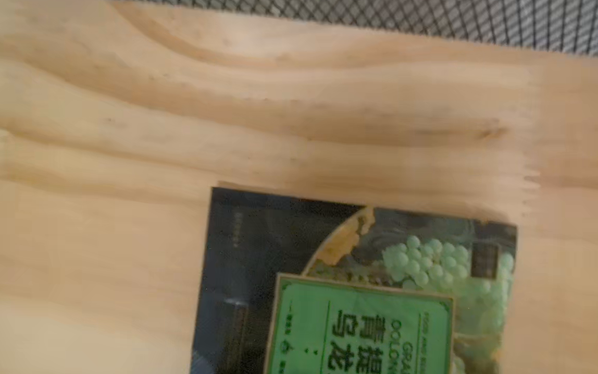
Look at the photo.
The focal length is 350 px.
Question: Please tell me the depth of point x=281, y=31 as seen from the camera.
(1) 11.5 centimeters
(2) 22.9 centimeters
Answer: (1)

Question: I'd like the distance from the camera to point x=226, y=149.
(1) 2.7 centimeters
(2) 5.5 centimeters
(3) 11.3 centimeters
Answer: (3)

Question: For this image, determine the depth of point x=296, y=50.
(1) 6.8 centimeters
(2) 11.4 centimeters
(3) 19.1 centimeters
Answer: (2)

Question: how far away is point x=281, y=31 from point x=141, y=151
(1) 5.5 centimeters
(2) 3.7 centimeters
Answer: (1)

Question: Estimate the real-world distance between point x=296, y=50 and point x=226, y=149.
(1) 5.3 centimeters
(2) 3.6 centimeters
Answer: (2)

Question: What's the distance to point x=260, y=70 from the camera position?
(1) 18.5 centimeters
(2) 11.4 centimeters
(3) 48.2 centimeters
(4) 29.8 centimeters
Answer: (2)

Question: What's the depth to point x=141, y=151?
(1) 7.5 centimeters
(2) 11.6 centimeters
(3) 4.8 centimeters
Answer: (2)

